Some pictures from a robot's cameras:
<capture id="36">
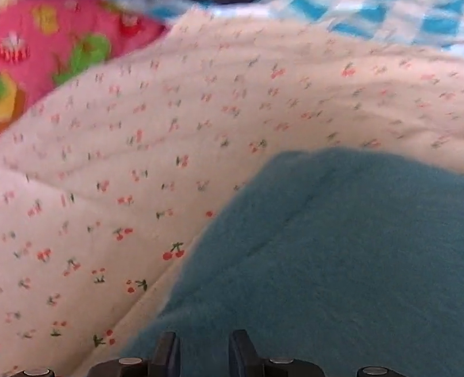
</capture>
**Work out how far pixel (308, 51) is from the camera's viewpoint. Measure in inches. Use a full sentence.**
From the viewpoint of this photo, pixel (308, 51) is 19.2 inches away.

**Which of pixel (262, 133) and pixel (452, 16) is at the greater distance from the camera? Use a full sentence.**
Of pixel (262, 133) and pixel (452, 16), the more remote from the camera is pixel (452, 16).

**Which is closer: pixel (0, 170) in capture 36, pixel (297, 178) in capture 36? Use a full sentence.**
Between pixel (0, 170) in capture 36 and pixel (297, 178) in capture 36, the one closer to the camera is pixel (297, 178) in capture 36.

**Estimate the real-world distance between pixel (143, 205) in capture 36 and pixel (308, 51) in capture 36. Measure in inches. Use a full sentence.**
The straight-line distance between pixel (143, 205) in capture 36 and pixel (308, 51) in capture 36 is 11.7 inches.

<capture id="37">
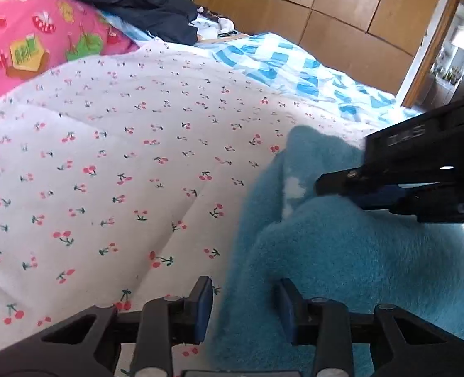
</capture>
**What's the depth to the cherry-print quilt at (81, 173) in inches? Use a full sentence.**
The z-distance from the camera to the cherry-print quilt at (81, 173) is 9.9 inches.

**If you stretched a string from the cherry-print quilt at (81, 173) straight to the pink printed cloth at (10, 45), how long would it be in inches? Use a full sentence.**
In the real scene, the cherry-print quilt at (81, 173) and the pink printed cloth at (10, 45) are separated by 10.1 inches, point to point.

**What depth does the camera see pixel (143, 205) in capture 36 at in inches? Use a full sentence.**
Pixel (143, 205) in capture 36 has a depth from the camera of 12.1 inches.

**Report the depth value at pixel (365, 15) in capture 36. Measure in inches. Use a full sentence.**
The camera depth at pixel (365, 15) in capture 36 is 22.6 inches.

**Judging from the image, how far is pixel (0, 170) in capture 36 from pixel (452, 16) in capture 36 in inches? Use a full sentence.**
Pixel (0, 170) in capture 36 and pixel (452, 16) in capture 36 sit about 25.2 inches from each other.

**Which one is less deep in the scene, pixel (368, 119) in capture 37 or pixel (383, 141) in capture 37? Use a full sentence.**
Out of pixel (368, 119) in capture 37 and pixel (383, 141) in capture 37, closest to the camera is pixel (383, 141) in capture 37.

